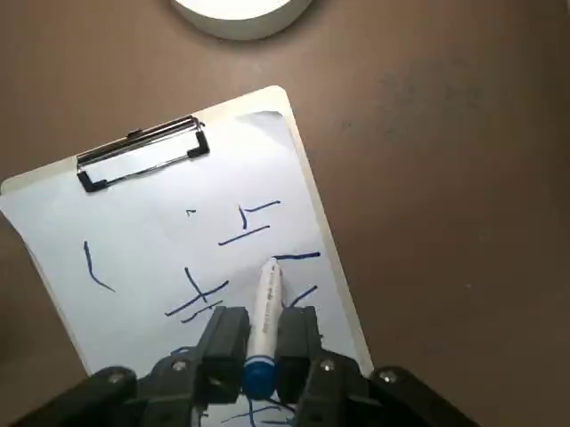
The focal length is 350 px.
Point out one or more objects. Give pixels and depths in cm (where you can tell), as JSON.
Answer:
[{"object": "short horizontal stroke", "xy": [296, 257], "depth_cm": 26.2}, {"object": "blue pen", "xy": [264, 297]}]

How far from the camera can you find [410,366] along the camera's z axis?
0.279 metres

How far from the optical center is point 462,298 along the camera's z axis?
26.9 centimetres

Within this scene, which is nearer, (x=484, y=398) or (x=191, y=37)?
(x=191, y=37)

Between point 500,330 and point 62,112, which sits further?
point 500,330

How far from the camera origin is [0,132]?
0.247 m

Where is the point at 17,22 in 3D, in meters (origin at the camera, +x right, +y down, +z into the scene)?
(-0.185, -0.134, 0.235)

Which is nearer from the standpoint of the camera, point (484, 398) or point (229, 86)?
point (229, 86)

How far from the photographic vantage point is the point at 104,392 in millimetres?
84

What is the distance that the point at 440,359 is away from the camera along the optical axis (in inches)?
10.96

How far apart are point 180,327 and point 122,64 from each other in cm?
20.0

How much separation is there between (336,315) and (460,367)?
0.113 meters

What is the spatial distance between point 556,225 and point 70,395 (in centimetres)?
31.3

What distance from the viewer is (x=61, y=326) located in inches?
10.73

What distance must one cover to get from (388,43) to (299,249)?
159 mm

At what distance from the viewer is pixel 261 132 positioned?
244mm

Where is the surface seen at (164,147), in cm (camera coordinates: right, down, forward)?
(-8.8, -5.0, 24.4)

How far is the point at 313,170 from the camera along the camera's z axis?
25.2cm
